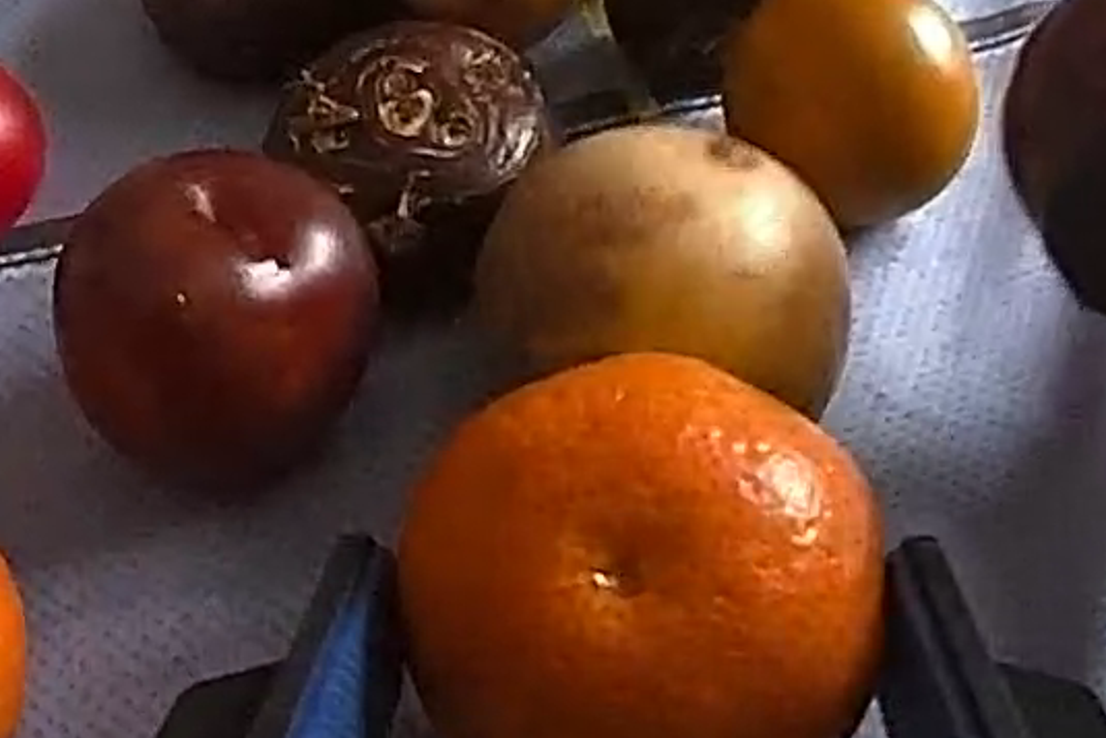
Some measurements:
If something struck the plum on its right as seen in the photo, would the plum move toward the middle or the edge of the frame?
=> The edge.
Cropping away the half of the image without the plum, which half would be kept, left or right?
=> Left.
If y increases upward from the bottom of the image, is the y of the big orange tangerine at pixel 641,594 minus the y of the plum positive or negative?
=> Negative.
